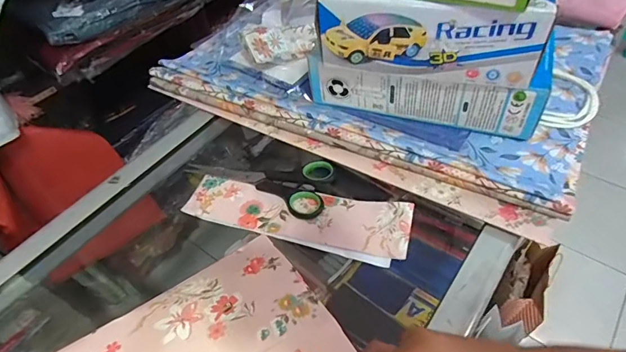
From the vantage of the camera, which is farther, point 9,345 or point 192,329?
point 9,345

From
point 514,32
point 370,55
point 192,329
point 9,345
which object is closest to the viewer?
point 192,329

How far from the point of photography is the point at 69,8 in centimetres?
80.4

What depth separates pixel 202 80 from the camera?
0.51 meters

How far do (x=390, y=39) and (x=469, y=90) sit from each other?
0.09 m

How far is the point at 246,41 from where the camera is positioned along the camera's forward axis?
0.50m

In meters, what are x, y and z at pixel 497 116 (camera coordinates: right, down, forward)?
(0.181, -0.059, 0.400)

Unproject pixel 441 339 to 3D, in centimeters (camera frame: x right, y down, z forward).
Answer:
(7.2, 9.2, 22.9)

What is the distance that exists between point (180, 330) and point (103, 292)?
1.35 metres

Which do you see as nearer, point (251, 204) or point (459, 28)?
point (459, 28)

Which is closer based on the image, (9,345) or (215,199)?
(215,199)

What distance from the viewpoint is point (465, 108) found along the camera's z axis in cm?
40.8

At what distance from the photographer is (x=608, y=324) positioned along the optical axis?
152.0 cm

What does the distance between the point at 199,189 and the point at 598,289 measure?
64.20 inches

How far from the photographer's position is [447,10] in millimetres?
329

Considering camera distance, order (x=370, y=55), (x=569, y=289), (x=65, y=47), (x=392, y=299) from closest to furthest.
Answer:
(x=370, y=55) < (x=392, y=299) < (x=65, y=47) < (x=569, y=289)

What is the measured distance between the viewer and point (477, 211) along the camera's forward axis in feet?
1.20

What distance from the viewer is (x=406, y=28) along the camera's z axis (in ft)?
1.16

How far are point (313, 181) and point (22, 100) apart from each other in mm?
707

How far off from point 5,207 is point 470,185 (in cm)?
85.8

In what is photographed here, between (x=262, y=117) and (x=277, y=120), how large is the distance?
0.02 m

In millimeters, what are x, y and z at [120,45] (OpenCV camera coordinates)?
(-428, -291, 904)

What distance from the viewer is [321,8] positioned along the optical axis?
1.194ft
